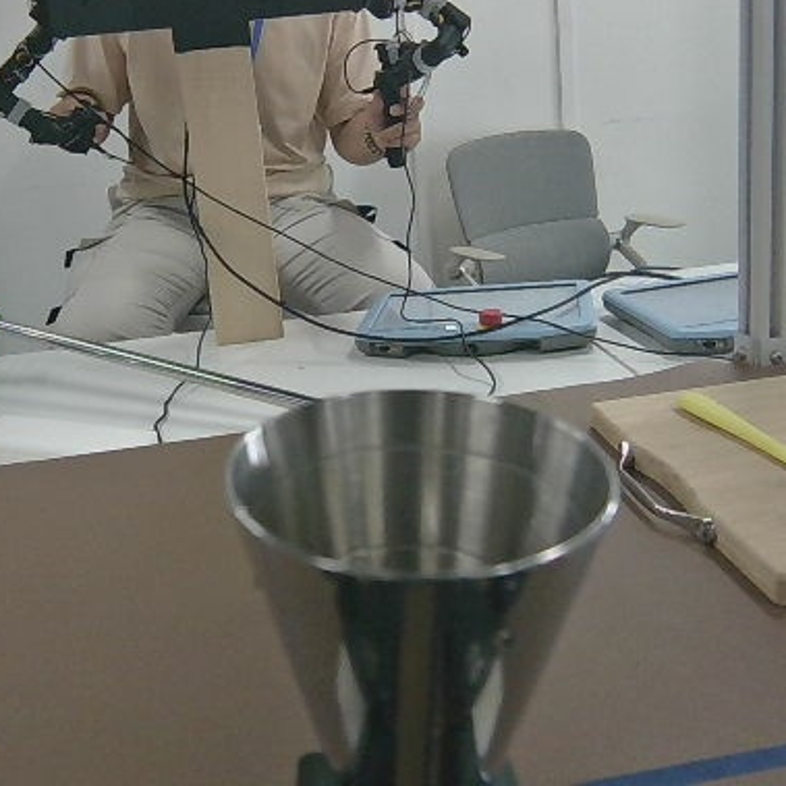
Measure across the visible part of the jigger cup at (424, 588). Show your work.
Real size ~ 6.7 cm
Opposite edges: (262, 588), (577, 588)
Apparent size = 577 - 262 = 315 px
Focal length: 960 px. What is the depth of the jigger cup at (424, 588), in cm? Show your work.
Distance from the camera = focal length * real size / apparent size = 960 * 6.7 / 315 = 20.4 cm
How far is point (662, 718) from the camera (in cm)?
38.2
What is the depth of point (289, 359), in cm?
123.2
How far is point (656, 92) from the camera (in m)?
2.719
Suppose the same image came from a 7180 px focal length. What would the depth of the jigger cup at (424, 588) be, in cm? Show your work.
Distance from the camera = focal length * real size / apparent size = 7180 * 6.7 / 315 = 152.7 cm
